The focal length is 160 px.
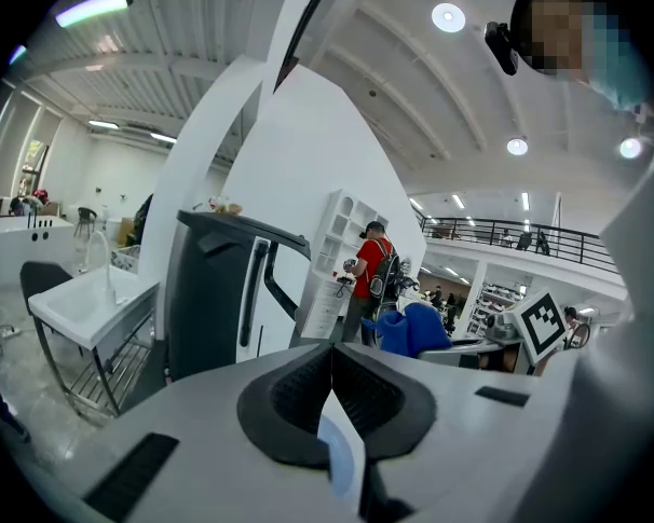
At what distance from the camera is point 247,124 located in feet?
5.613

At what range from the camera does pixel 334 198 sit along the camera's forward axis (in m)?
2.126

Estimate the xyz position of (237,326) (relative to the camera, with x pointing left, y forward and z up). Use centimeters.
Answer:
(42.7, 69.6, -30.9)

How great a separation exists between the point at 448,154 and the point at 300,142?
5456mm

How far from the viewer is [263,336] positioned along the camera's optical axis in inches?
30.27

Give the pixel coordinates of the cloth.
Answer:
(412, 327)

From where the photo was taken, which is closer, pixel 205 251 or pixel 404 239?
pixel 205 251

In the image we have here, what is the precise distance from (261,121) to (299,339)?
2735 mm

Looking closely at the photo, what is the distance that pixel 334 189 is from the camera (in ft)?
7.184

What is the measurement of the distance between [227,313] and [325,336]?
148.0 centimetres

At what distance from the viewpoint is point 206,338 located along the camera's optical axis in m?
0.630

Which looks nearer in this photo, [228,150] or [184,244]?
[184,244]

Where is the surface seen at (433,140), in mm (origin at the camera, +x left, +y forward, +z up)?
(-3347, 3918, 3858)

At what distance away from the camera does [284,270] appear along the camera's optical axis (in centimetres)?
79.3

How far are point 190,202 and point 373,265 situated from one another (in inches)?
63.58

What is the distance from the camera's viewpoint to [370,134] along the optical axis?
7.453ft

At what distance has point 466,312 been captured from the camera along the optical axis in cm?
335.5

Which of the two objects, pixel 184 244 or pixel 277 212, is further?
pixel 277 212
